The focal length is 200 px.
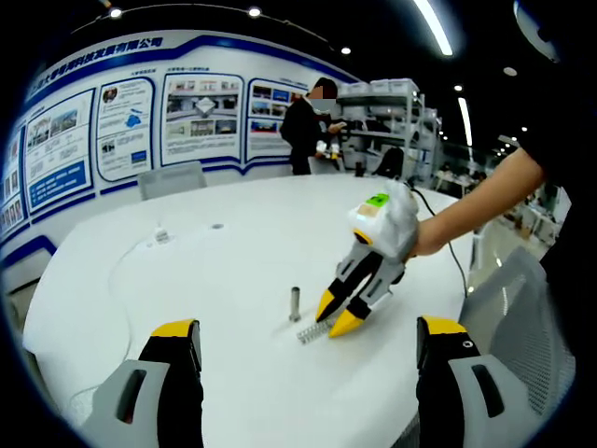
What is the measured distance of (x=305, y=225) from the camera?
57.7 cm

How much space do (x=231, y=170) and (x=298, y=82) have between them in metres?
1.57

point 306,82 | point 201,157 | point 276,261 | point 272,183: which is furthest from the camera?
point 306,82

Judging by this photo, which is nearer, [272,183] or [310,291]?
[310,291]

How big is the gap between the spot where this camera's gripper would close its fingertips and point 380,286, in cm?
13.4

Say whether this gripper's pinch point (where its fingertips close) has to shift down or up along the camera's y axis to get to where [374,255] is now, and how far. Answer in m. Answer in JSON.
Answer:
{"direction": "up", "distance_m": 0.024}

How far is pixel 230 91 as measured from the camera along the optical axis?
5.758 ft

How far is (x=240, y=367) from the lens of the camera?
185 millimetres

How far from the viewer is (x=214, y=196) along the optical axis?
831 millimetres

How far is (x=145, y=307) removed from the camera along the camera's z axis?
232 millimetres

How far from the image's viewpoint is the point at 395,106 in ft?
7.55

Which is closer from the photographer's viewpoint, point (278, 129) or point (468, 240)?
point (468, 240)

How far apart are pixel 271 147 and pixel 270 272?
7.865 ft

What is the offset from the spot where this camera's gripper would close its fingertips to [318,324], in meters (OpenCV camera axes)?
(0.016, 0.075, 0.138)

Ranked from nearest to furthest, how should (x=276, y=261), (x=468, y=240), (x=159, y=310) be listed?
(x=159, y=310), (x=276, y=261), (x=468, y=240)

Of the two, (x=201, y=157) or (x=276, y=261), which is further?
(x=201, y=157)

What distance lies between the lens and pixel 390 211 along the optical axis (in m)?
0.19

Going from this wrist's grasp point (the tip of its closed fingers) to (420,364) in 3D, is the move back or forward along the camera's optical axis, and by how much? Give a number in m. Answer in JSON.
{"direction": "back", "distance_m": 0.048}

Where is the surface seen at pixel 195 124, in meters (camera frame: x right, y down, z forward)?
(-1.169, -1.112, 1.667)

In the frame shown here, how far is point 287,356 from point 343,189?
0.99 m

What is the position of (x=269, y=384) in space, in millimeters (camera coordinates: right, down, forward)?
(-40, 174, 169)

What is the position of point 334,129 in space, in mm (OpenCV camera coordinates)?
(258, -869, 1565)

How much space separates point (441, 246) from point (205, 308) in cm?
36.0

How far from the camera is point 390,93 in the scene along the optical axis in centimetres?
186.2

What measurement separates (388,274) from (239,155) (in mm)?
2347

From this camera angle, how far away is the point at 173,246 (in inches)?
16.30

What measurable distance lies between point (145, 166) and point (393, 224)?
2219 millimetres
